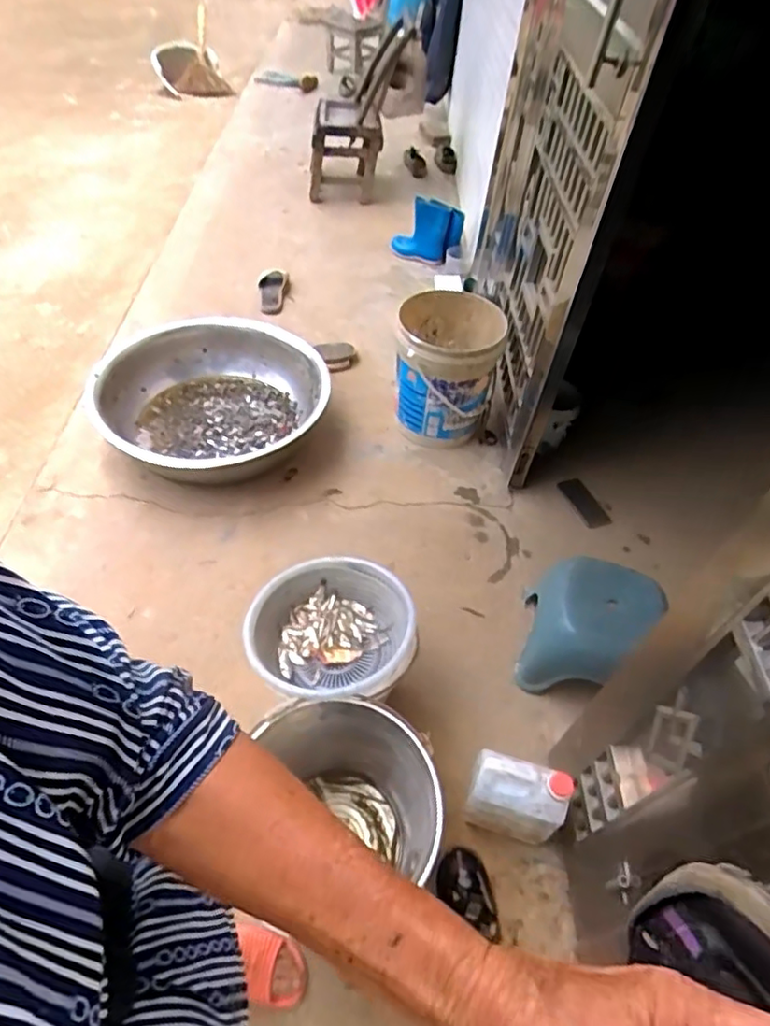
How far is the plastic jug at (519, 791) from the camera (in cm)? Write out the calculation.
Opposite edges: (470, 784), (567, 813)
Actual size: about 17.9 cm
Apparent size = sqrt((567 - 470)^2 + (813 - 784)^2) = 101 px
Focal length: about 600 px
Depth = focal length * actual size / apparent size = 600 * 17.9 / 101 = 106.3 cm
